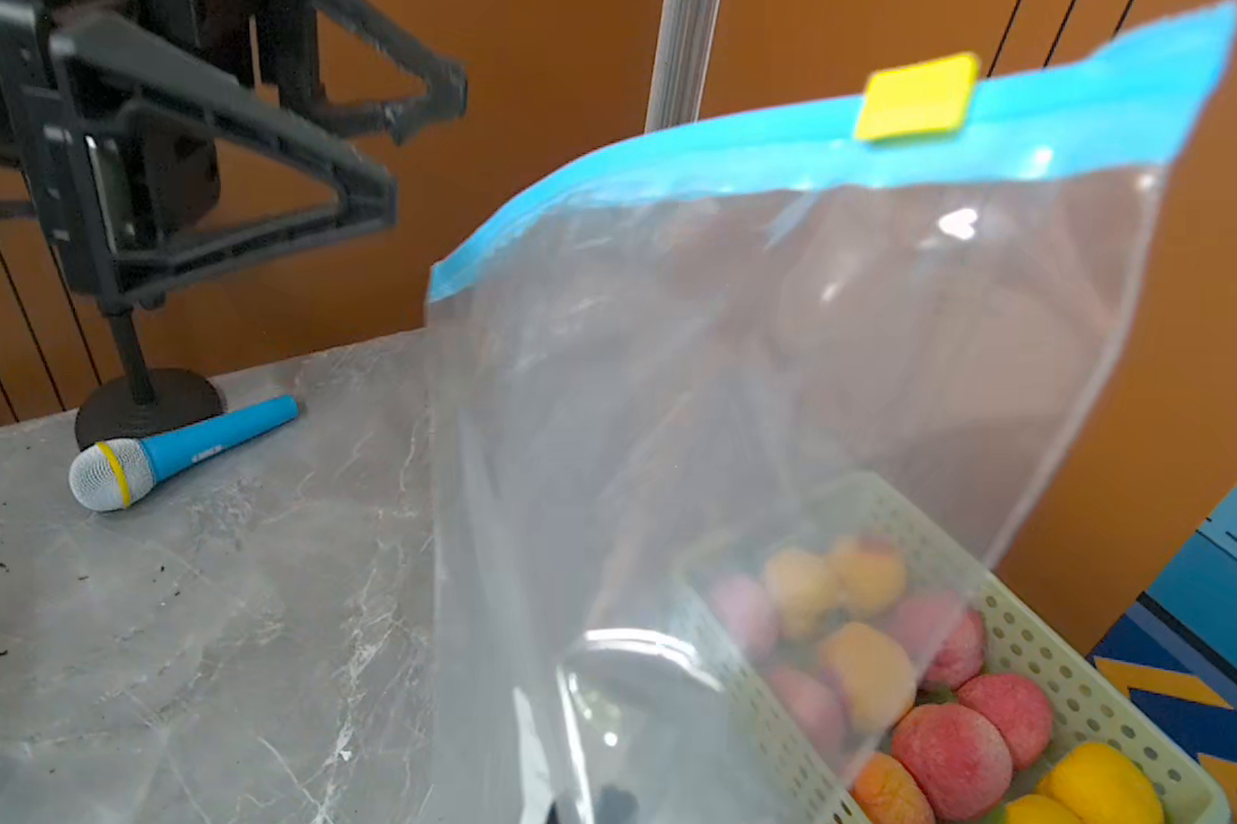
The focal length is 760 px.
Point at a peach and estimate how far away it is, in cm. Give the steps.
Position in the image: (948, 745)
Opposite edges: (917, 783), (993, 728)
Span in pixels = √((993 - 917)² + (783 - 728)²) = 94 px
Actual span ≈ 5.8 cm
Distance = focal length × actual span / span in pixels = 760 × 5.8 / 94 = 46.9 cm
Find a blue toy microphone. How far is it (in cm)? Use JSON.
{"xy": [125, 466], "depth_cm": 58.7}
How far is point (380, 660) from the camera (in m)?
0.540
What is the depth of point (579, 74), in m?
0.802
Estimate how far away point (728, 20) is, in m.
0.792
